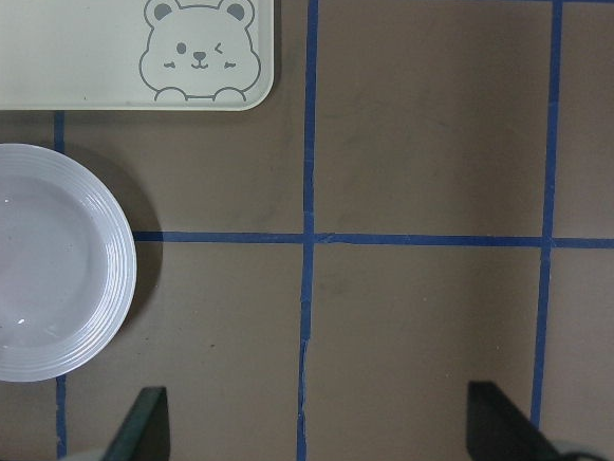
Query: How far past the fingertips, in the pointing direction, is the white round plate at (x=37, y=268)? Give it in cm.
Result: Along the gripper's pointing direction, the white round plate lies ahead of the fingertips by 32.1 centimeters.
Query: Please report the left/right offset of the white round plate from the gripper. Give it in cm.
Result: Compared with the fingertips, the white round plate sits off to the side by 25.0 centimeters left.
